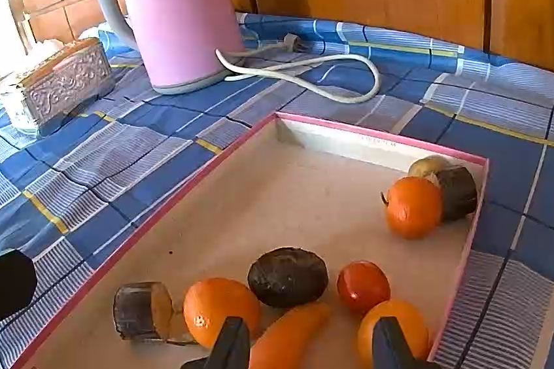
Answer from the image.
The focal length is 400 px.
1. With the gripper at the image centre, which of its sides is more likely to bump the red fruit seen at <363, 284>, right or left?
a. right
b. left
a.
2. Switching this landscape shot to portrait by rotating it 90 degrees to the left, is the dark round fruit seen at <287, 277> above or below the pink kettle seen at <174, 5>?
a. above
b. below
a.
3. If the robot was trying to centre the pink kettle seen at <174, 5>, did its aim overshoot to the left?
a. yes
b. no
b.
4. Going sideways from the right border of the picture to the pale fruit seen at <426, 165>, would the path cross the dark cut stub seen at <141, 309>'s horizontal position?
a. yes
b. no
b.
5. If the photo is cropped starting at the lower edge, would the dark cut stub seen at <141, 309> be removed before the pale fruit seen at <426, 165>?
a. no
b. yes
b.
